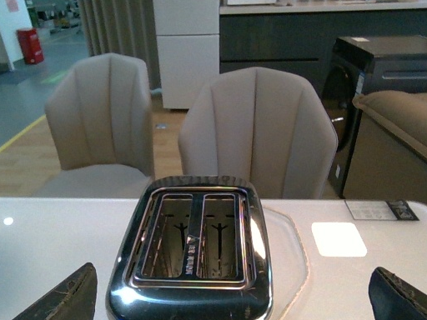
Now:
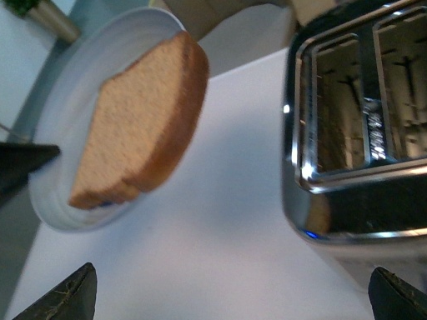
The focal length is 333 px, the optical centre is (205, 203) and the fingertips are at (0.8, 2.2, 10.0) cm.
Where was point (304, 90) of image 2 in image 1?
[149, 218]
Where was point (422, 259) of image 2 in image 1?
out of view
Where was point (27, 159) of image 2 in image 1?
out of view
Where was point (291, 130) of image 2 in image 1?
[131, 241]
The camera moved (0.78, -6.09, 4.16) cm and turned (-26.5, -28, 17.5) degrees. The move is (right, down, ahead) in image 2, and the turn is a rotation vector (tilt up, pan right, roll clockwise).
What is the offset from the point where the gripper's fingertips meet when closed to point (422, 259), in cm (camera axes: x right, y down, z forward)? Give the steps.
In image 1: out of view, so can't triangulate
Depth ≈ 22.4 cm
Right of the camera ≈ 14.8 cm
Down from the camera ≈ 3.9 cm
Offset = (right, down, depth) - fingertips = (14.8, 3.9, 22.4) - (0.8, 2.2, 10.0) = (14.0, 1.7, 12.4) cm
Is that point where the fingertips would close? no
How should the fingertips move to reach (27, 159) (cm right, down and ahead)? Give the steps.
In image 1: out of view, so can't triangulate
Depth ≈ 30.0 cm
Right of the camera = (x - centre x) × depth / focal length = (27 - 205) × 30.0 / 333 = -16.0 cm
Down from the camera = (y - centre y) × depth / focal length = (159 - 203) × 30.0 / 333 = -4.0 cm
Offset = (right, down, depth) - fingertips = (-16.0, -4.0, 30.0) - (0.8, 2.2, 10.0) = (-16.8, -6.2, 20.0) cm
Is that point where the fingertips would close? no
